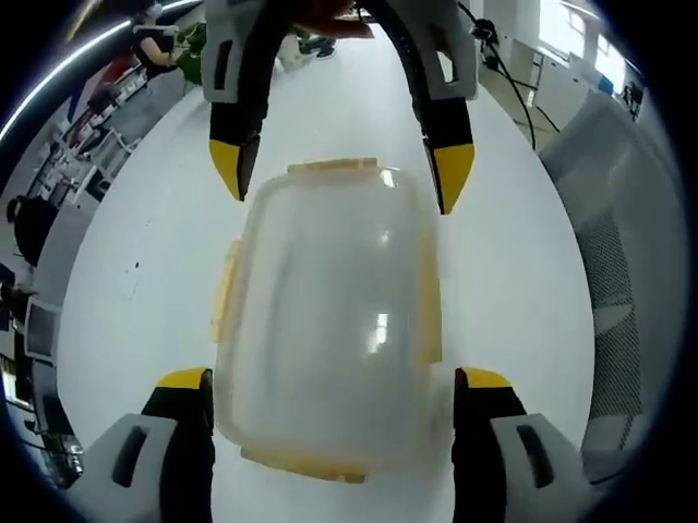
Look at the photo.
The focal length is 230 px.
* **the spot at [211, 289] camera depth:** 207 mm
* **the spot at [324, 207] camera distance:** 219 mm
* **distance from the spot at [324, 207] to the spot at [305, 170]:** 67 mm
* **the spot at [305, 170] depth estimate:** 250 mm
